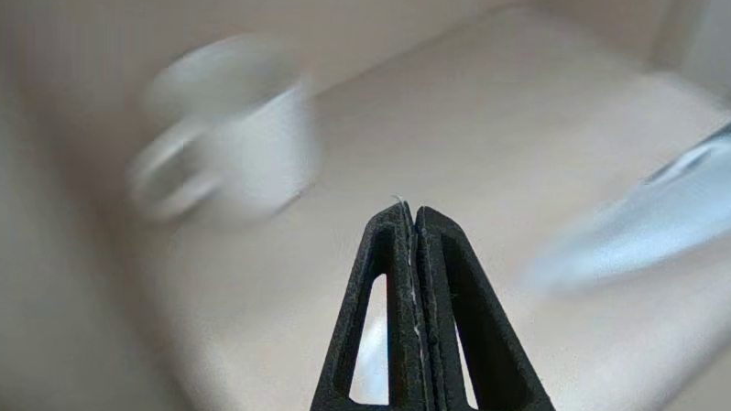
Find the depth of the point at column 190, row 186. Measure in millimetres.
Approx. 407 mm

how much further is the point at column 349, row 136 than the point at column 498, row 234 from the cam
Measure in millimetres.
Approx. 74 mm

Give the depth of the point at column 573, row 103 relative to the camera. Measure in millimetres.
Approx. 506 mm

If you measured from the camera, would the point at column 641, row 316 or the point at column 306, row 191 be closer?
The point at column 641, row 316

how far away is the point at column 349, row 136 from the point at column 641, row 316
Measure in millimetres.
Approx. 255 mm

